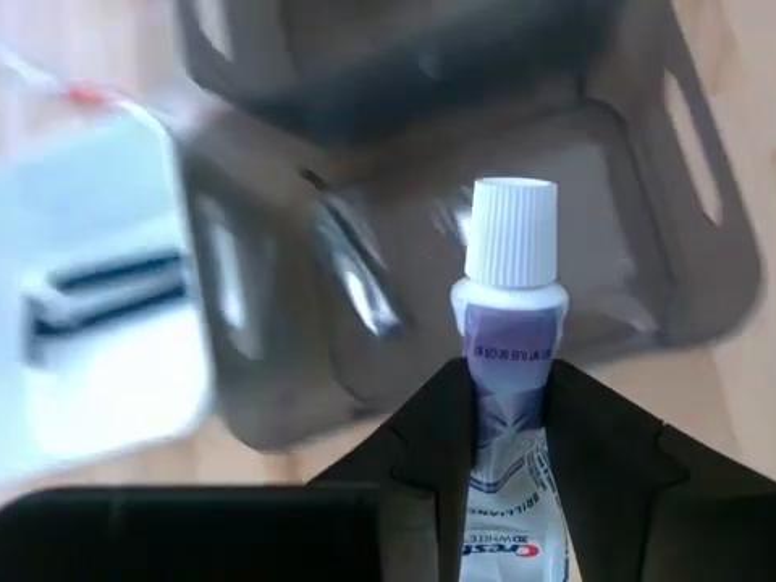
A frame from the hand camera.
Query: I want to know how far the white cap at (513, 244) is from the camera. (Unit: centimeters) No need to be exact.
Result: Approx. 9 cm.
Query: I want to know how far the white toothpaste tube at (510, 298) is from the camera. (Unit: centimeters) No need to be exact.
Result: Approx. 9 cm.
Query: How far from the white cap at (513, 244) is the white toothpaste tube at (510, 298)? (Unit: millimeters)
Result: Approx. 9 mm.
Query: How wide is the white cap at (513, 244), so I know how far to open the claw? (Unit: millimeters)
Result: Approx. 14 mm.
